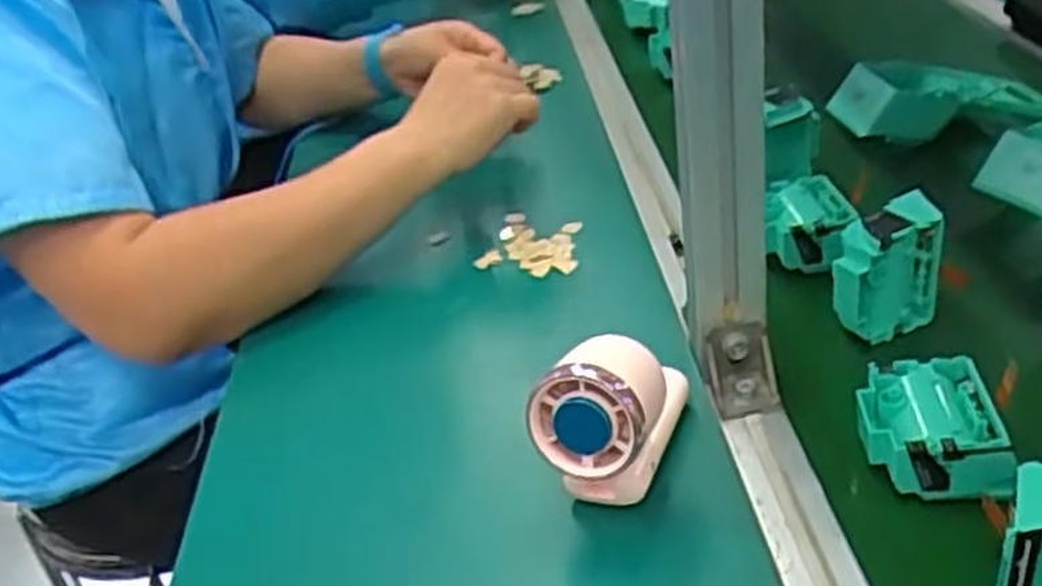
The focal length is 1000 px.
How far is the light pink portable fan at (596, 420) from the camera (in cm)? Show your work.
Endpoints: (638, 340), (570, 495)
True span ≈ 8.9 cm
Apparent span = √((638 − 570)² + (495 − 340)²) = 169 px
Distance from the camera = focal length × true span / apparent span = 1000 × 8.9 / 169 = 52.7 cm
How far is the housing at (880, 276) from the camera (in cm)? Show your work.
Endpoints: (894, 197), (893, 339)
True span ≈ 8.7 cm
Apparent span = √((894 − 893)² + (339 − 197)²) = 142 px
Distance from the camera = focal length × true span / apparent span = 1000 × 8.7 / 142 = 61.3 cm
